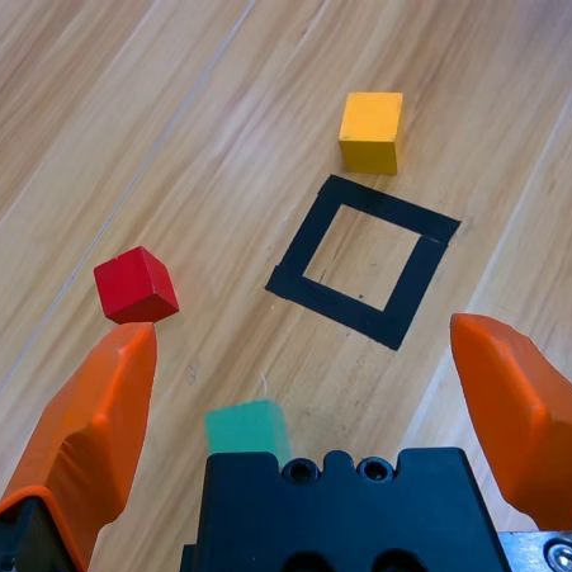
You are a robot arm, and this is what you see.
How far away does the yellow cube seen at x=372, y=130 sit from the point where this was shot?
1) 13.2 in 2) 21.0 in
1
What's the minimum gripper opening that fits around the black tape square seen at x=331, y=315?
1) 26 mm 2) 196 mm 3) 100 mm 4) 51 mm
3
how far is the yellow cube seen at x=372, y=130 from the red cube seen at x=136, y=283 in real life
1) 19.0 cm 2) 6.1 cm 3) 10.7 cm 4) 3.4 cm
1
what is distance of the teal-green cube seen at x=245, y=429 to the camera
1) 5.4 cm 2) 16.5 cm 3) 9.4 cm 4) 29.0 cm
4
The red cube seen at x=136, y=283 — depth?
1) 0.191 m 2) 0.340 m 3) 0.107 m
2
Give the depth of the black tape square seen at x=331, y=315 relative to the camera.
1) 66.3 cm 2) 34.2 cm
2
